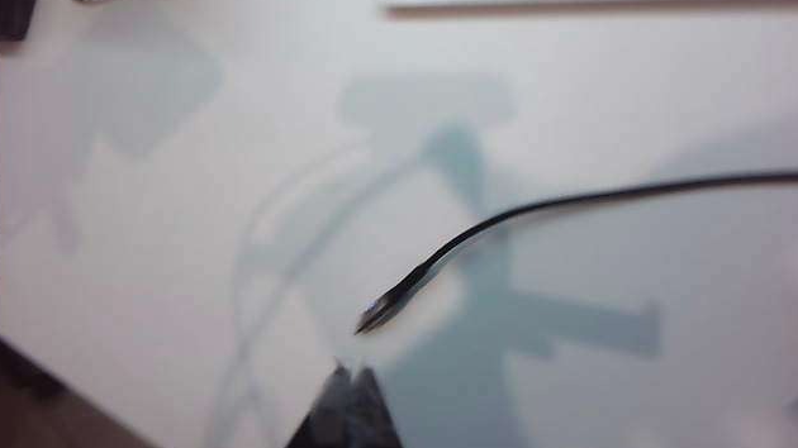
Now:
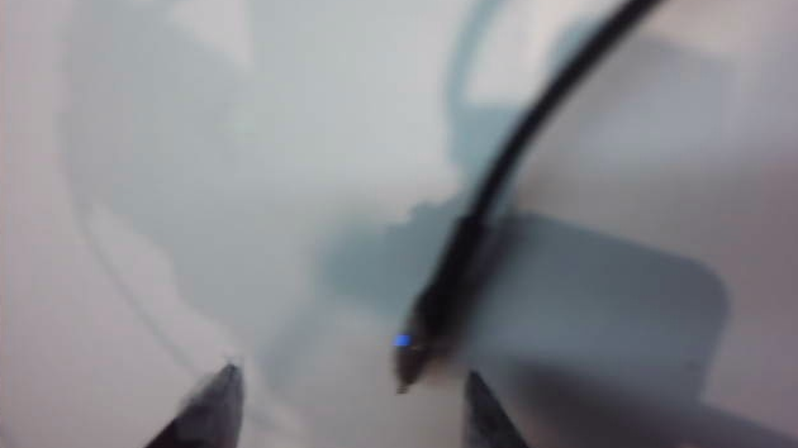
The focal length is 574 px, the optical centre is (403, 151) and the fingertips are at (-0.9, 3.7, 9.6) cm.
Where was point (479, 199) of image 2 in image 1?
[433, 256]
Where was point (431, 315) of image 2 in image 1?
[391, 297]
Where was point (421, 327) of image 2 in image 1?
[383, 302]
